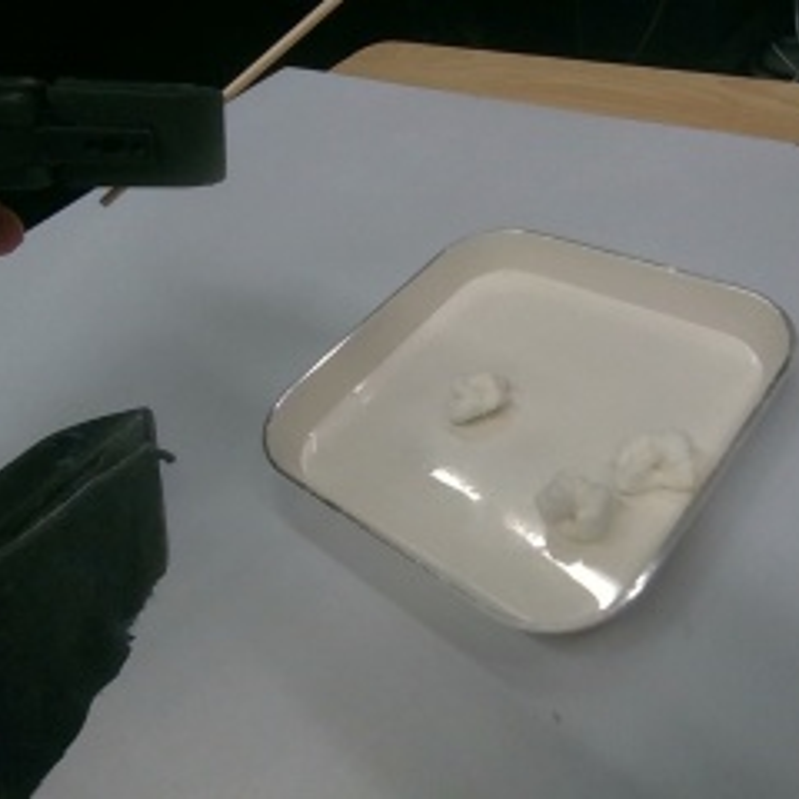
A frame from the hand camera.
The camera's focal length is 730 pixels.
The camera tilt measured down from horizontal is 44 deg.
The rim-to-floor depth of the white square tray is 15 millimeters.
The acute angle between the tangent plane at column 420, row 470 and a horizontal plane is 1 deg.
